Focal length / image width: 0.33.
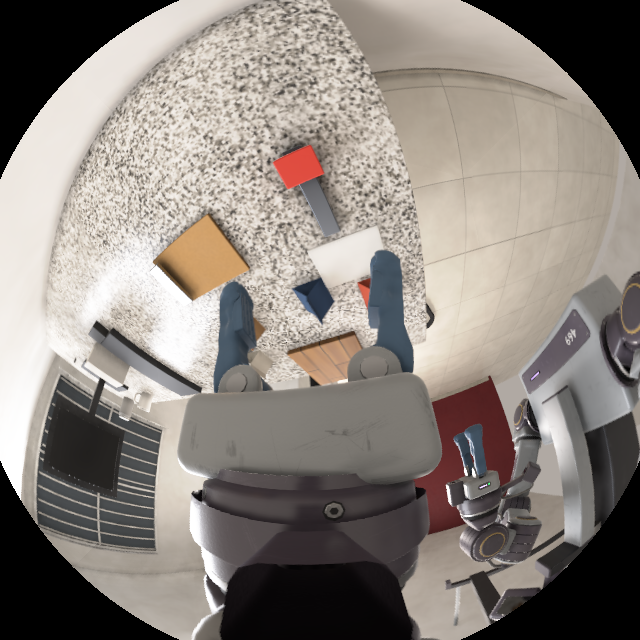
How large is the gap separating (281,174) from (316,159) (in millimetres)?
44

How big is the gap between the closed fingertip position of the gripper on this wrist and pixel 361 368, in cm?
7.0

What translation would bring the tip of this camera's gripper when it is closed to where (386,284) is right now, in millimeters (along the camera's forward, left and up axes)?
(-29, -38, -8)

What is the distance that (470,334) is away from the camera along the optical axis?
2.167m

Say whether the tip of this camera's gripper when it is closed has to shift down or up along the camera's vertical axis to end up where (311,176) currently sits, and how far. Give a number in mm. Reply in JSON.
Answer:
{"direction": "up", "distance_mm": 142}

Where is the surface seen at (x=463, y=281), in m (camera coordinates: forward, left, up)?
(1.523, -1.252, 0.336)

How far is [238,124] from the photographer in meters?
0.169

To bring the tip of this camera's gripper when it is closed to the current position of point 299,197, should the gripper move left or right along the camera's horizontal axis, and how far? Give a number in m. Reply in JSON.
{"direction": "left", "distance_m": 0.021}

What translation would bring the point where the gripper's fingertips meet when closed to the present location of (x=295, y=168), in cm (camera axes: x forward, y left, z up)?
(7.5, 2.0, 14.8)

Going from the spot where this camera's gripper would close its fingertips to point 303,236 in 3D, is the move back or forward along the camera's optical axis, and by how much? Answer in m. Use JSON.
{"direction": "forward", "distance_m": 0.187}

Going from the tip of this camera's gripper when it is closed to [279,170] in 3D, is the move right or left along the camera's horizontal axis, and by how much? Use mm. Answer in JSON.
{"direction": "left", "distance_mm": 39}

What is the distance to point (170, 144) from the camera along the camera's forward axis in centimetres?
16.4

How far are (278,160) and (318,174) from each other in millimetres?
49

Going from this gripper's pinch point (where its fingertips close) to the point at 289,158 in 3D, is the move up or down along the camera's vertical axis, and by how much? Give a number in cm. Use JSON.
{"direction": "up", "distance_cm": 15.6}

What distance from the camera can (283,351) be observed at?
540 millimetres

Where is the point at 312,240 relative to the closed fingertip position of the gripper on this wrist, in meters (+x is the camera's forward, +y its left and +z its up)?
(0.194, 0.004, 0.101)

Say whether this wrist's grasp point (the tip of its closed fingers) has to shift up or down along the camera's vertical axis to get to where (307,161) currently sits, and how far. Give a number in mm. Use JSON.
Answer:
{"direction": "up", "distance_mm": 154}

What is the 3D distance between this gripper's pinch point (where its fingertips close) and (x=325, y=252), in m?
0.226

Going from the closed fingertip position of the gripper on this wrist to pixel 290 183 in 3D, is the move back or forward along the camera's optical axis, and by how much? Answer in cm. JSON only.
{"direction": "forward", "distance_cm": 8.8}

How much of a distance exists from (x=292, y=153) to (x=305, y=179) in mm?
36
